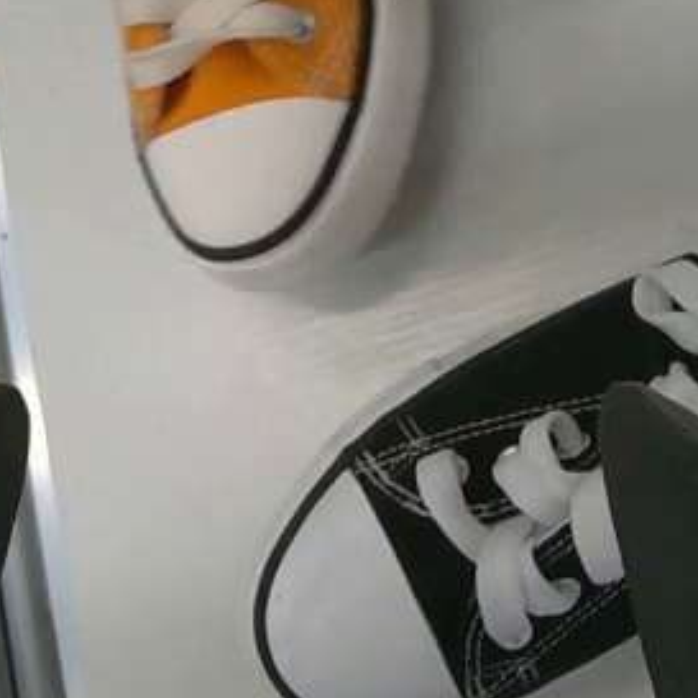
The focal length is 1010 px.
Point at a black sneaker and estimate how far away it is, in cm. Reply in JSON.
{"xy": [446, 576], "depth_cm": 24.9}
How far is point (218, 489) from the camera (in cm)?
31.8
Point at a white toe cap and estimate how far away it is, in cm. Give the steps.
Position in the image: (349, 648)
Edge pixels: (263, 659), (411, 588)
Size in pixels = √((411 − 263)² + (659 − 588)²) = 164 px
True size ≈ 4.5 cm
Depth = focal length × true size ÷ size in pixels = 1010 × 4.5 ÷ 164 = 27.7 cm
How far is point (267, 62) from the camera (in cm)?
25.6
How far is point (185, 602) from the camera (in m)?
0.316
